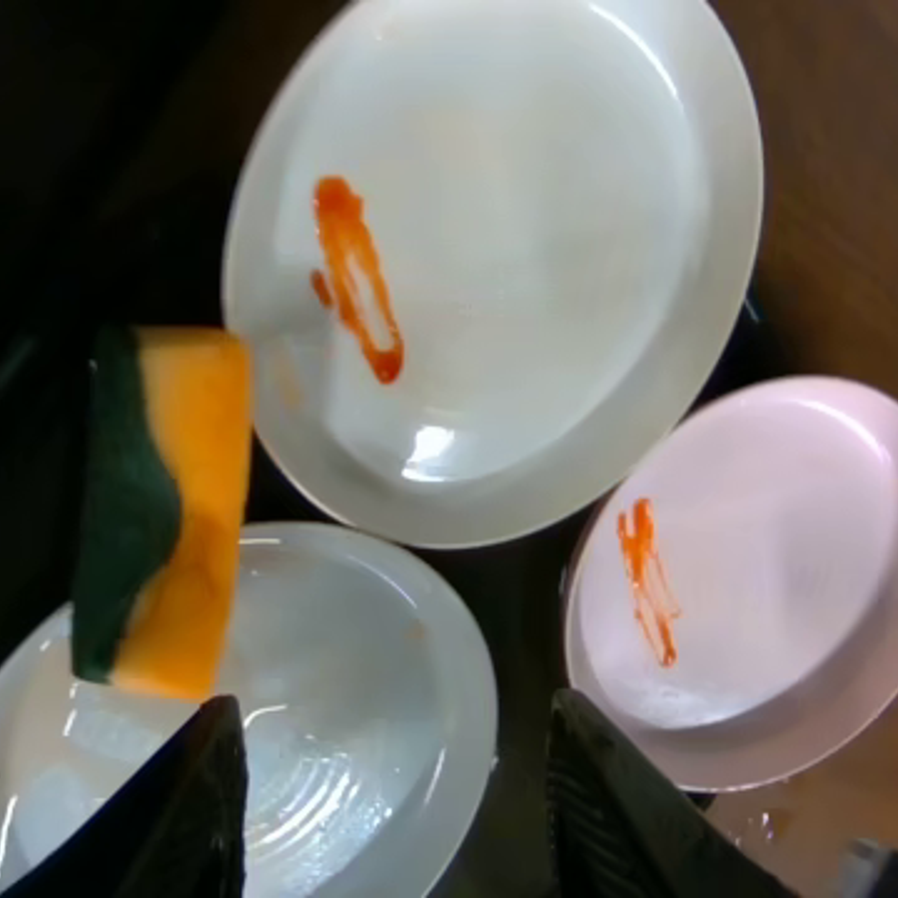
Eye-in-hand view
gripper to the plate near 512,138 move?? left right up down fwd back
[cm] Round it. You'd move 4 centimeters to the right, 5 centimeters up and 20 centimeters forward.
